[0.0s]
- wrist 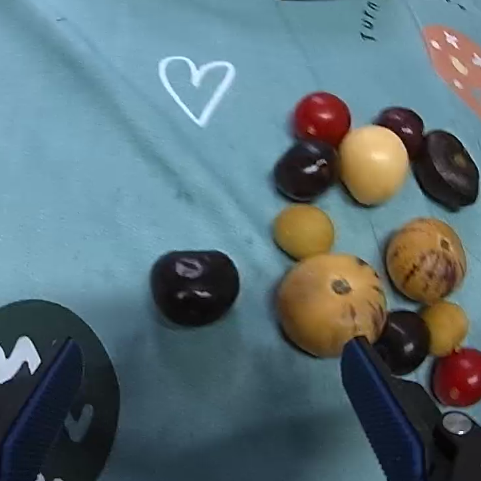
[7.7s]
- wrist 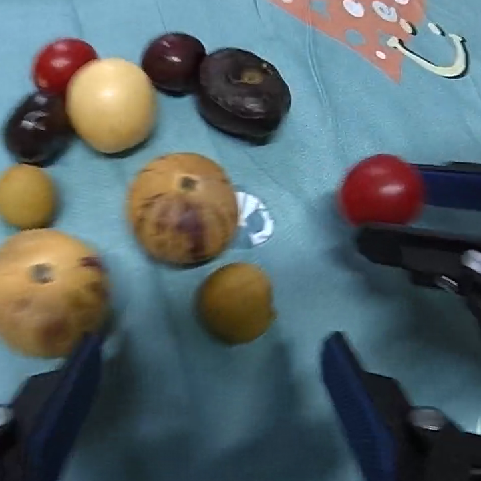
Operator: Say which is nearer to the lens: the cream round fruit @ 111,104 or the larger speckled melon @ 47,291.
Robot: the larger speckled melon
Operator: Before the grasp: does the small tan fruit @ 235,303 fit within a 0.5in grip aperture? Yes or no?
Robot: no
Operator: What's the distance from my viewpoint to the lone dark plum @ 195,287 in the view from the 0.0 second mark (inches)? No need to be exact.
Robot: 6in
